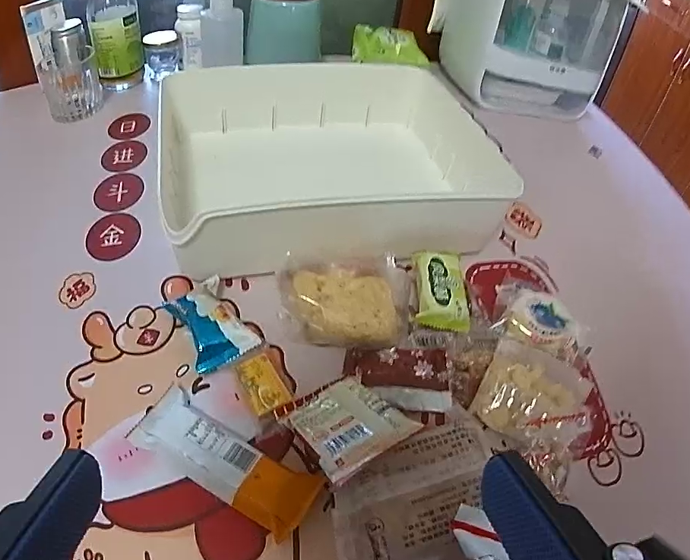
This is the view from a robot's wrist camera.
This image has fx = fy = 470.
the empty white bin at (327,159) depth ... 506 mm
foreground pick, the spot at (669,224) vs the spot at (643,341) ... the spot at (643,341)
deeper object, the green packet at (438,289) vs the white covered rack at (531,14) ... the white covered rack
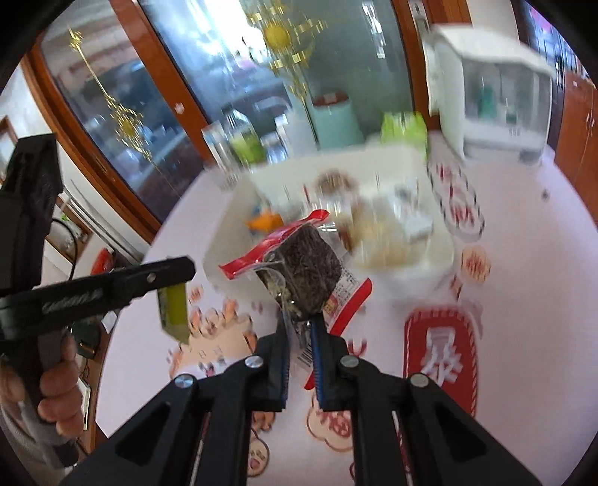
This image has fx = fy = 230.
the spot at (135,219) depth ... 1034 mm
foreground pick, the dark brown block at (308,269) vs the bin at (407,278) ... the dark brown block
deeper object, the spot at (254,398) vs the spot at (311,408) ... the spot at (311,408)
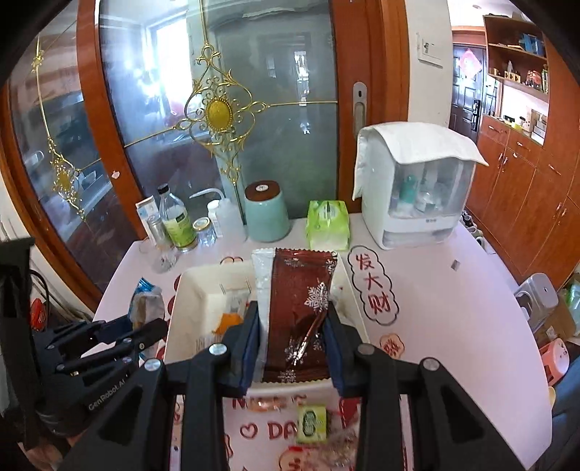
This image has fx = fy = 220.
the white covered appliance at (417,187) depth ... 403 mm
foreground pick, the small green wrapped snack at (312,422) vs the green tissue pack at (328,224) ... the small green wrapped snack
